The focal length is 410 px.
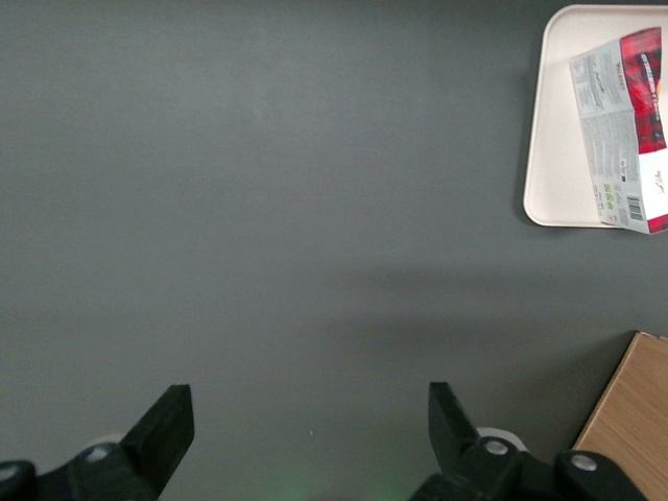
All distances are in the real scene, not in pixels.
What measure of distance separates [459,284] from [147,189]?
0.453 m

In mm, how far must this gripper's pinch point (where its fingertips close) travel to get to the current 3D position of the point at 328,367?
459

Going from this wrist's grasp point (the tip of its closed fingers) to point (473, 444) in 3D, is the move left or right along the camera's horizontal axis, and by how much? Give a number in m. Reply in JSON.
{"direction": "right", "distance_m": 0.048}

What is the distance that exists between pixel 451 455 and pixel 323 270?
463 millimetres

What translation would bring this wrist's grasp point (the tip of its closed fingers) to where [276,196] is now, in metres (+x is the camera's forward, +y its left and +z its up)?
(0.387, 0.071, 0.133)

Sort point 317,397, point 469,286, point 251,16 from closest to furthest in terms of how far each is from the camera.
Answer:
point 251,16, point 469,286, point 317,397

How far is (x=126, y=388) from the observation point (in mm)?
625

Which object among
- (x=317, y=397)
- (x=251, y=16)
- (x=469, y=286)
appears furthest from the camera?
(x=317, y=397)

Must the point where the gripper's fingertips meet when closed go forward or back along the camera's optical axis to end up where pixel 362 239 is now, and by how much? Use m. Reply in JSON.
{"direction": "forward", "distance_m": 0.398}

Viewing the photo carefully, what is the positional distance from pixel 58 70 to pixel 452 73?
50.5 cm

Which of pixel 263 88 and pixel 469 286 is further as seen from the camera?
pixel 469 286

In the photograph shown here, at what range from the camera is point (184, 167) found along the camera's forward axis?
0.545 metres

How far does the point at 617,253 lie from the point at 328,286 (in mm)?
406

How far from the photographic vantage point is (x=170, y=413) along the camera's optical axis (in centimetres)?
13.0

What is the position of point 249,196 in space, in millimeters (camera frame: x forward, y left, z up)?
(552, 118, 81)

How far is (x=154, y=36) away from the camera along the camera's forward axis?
0.508m

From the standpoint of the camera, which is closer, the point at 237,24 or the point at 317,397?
the point at 237,24

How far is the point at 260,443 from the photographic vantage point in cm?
64.1

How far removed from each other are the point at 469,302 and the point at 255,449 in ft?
1.334

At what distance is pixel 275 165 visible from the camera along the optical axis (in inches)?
21.32

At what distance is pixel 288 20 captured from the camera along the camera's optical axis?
1.642ft

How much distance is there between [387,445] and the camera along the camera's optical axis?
636mm

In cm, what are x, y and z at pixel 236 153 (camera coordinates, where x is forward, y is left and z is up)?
(53.9, 13.4, 13.6)

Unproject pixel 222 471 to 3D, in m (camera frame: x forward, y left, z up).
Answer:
(0.655, 0.186, -0.350)

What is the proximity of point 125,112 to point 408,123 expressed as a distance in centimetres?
37.2

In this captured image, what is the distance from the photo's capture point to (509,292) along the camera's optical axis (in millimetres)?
575

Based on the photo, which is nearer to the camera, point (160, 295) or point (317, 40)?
point (317, 40)
